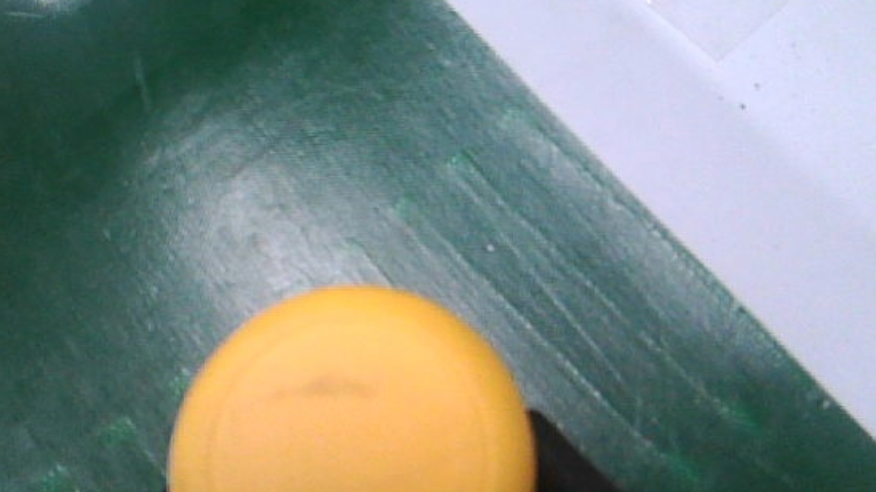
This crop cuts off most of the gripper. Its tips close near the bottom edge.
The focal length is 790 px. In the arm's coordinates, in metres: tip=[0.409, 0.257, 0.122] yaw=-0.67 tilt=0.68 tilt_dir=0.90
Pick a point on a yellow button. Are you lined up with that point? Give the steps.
Yellow button: at (352, 457)
Where the gripper would land if lowered vertically: (394, 480)
Gap right in the image ~ -0.004 m
Gap up in the image ~ -0.001 m
Image right, in the arm's axes = (cos(yaw), sin(yaw)) = (cos(-0.67), sin(-0.67)) = (0.784, -0.621)
Image up, in the arm's axes = (-sin(yaw), cos(yaw)) = (0.621, 0.784)
Move = gap right * image right + gap up * image up = -0.004 * (0.784, -0.621) + (-0.001) * (0.621, 0.784) = (-0.004, 0.002) m
New position = tip + move = (0.409, 0.257) + (-0.004, 0.002) = (0.405, 0.259) m
Distance to move = sqrt((-0.004)**2 + 0.002**2) = 0.004 m
Lined up (within 0.02 m)? 0.004 < 0.02, so yes
